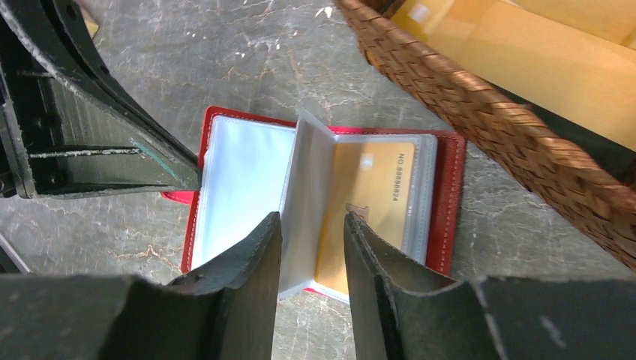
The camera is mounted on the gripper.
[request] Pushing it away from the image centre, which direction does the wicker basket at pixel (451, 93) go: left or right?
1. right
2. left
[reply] 1
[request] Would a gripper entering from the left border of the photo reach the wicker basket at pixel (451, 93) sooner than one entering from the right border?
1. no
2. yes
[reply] 1
